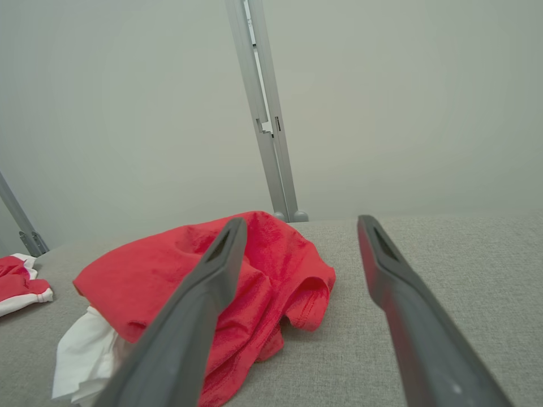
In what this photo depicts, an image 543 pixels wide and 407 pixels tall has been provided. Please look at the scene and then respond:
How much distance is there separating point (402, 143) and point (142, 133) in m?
0.690

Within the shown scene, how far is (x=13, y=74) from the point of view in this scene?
82.8 cm

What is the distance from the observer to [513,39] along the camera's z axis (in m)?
0.485

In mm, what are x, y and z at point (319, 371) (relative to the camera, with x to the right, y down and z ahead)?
(39, 134, 220)

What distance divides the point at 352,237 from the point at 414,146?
36.5 centimetres

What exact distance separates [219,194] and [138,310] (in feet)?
2.065

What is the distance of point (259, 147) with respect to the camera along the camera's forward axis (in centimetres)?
72.9

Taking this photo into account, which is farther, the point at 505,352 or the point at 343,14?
the point at 343,14

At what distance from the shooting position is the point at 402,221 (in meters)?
0.415

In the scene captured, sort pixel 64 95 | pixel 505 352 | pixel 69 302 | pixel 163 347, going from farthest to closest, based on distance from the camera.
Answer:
pixel 64 95 → pixel 69 302 → pixel 505 352 → pixel 163 347

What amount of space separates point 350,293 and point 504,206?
1.911ft

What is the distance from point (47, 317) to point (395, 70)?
0.720m

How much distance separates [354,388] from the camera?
0.202 metres

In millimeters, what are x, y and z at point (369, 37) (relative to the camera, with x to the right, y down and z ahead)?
(203, -343, 555)

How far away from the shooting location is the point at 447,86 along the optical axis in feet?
1.807

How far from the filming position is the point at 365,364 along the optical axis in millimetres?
216

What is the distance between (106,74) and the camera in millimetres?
753

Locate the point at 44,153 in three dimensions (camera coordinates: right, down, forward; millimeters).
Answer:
(-731, -162, 929)

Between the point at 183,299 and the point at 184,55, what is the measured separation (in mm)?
737

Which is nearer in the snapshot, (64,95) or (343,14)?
(343,14)

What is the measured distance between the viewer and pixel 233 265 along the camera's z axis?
93 mm

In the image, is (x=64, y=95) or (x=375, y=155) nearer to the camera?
(x=375, y=155)

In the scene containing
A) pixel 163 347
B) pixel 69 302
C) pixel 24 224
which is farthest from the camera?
pixel 24 224
